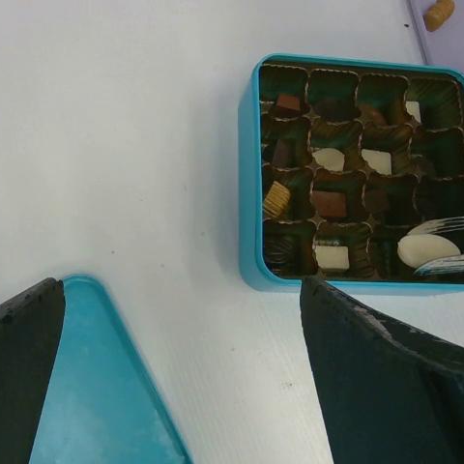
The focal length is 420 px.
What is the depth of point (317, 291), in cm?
12.9
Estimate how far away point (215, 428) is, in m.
0.317
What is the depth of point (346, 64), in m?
0.332
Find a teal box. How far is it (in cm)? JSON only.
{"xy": [443, 190], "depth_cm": 34.0}
